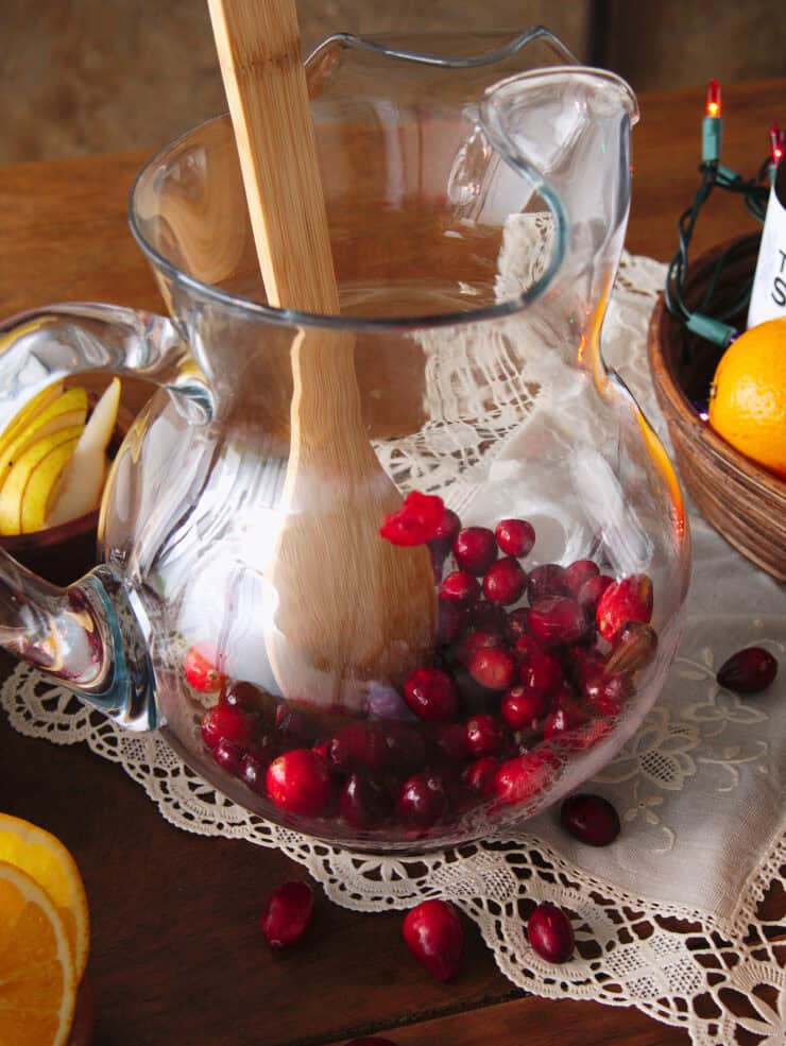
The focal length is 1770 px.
A gripper closing on the red cranberry seen at x=436, y=938 needs an opening of about 1.6 cm.
The estimated depth of the red cranberry seen at x=436, y=938 from the camera is 50.1 cm.
The camera is separated from the glass pitcher rim seen at x=382, y=323 by 42.1 cm.
In real life, the red cranberry seen at x=436, y=938 is about 2.4 cm long.
